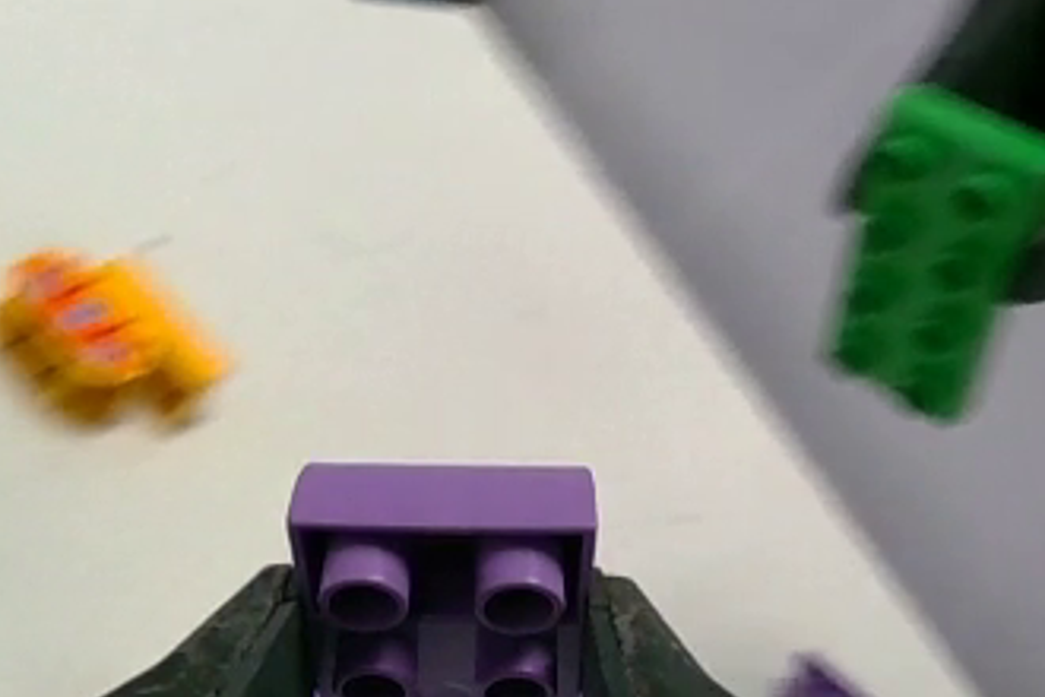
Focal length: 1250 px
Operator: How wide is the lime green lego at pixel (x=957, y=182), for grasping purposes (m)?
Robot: Around 0.028 m
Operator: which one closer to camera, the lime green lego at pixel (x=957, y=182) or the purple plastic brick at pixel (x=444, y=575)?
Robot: The purple plastic brick
